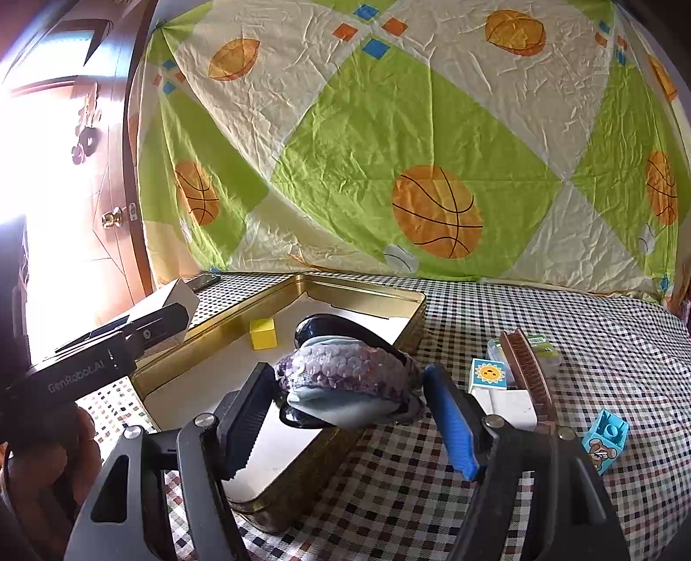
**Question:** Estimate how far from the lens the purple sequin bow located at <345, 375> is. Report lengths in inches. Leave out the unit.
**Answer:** 3.3

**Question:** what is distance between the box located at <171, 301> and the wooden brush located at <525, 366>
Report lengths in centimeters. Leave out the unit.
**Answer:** 28.3

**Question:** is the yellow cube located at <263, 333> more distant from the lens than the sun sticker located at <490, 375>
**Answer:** Yes.

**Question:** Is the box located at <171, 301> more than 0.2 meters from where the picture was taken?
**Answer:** No.

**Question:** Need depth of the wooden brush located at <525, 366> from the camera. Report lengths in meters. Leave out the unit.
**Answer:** 0.188

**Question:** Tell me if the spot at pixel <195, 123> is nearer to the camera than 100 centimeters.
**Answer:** Yes.

